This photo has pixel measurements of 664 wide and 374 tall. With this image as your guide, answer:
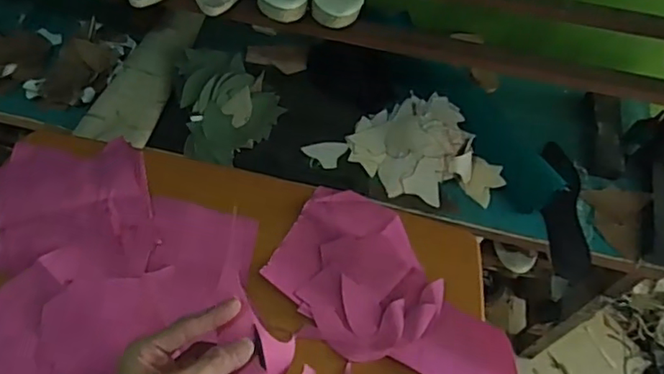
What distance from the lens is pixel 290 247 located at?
82.8 cm

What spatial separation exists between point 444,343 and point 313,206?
259 millimetres

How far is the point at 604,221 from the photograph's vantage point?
1.062 metres

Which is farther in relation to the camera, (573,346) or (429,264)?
(573,346)

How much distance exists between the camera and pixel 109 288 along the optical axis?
75.6cm

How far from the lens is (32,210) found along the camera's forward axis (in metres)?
0.783

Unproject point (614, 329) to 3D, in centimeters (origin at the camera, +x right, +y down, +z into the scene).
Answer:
(72.3, 36.4, 162.2)

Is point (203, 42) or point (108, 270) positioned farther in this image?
point (203, 42)

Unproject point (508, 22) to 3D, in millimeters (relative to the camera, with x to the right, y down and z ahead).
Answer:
(359, -340, 1217)

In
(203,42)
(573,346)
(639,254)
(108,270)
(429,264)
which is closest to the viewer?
(108,270)

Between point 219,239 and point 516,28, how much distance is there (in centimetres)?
78.4

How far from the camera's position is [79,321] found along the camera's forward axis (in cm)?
72.5

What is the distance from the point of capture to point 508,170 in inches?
41.22

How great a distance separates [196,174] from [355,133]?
325 mm

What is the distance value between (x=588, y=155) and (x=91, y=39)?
993mm

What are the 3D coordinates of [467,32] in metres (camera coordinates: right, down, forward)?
(0.287, -0.335, 1.259)

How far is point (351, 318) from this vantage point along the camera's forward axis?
0.792m

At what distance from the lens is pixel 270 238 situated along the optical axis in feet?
2.729

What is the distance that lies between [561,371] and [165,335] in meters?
1.332

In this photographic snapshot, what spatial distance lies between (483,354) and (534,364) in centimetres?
81.8

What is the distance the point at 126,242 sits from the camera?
788 millimetres

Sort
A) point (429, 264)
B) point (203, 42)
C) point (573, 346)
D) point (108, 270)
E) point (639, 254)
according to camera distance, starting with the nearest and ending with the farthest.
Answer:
point (108, 270) < point (429, 264) < point (639, 254) < point (203, 42) < point (573, 346)

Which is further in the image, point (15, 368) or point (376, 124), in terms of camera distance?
point (376, 124)
